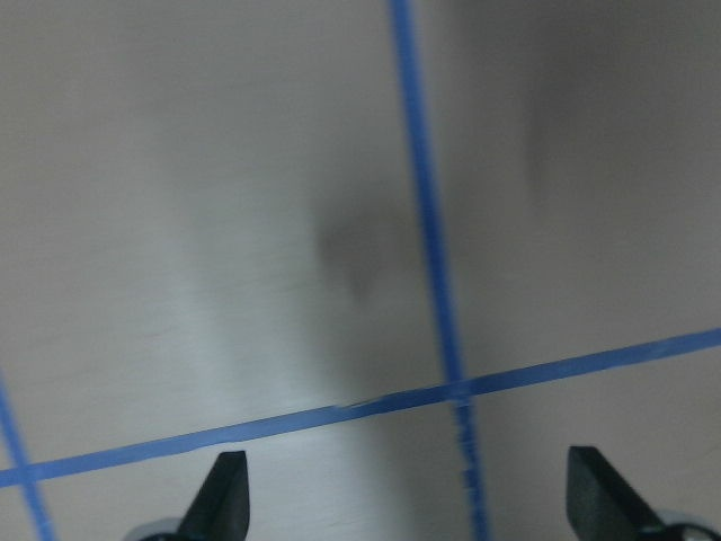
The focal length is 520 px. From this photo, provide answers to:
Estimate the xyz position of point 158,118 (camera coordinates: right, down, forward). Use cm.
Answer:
(-9.9, -7.4, 25.1)

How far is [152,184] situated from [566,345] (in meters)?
0.23

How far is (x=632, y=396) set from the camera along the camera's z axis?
0.908 ft

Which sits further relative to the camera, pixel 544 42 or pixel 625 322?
pixel 625 322

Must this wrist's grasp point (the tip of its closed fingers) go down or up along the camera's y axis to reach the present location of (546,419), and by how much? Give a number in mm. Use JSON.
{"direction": "down", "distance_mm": 21}

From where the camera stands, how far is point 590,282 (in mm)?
265

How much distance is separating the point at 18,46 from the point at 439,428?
28.2 centimetres

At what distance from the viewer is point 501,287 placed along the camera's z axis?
0.873 feet

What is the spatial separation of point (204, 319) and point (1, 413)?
12.6 cm

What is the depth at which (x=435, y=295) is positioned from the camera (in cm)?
26.7

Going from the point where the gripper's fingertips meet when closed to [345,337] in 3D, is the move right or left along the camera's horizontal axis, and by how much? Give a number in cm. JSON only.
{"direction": "left", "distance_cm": 2.2}

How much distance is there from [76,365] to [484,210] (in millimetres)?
228

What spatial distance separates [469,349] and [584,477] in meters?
0.14

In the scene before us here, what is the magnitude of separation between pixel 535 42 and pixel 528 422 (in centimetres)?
19.1

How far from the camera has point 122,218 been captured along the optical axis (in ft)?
0.86

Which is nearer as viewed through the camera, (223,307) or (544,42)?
(544,42)

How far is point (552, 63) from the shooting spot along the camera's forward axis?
9.65 inches

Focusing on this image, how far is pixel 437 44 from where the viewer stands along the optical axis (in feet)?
0.80

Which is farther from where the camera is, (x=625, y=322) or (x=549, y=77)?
(x=625, y=322)

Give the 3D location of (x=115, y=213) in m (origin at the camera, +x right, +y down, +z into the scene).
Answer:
(-0.124, -0.029, 0.261)

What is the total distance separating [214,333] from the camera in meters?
0.27

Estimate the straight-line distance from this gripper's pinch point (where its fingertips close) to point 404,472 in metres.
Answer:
0.14

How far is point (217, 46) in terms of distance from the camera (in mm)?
245

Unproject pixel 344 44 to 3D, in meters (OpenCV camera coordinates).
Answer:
(-0.009, -0.107, 0.244)

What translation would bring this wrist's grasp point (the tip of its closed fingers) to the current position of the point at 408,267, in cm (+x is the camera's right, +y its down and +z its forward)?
(1.0, -6.0, 10.4)
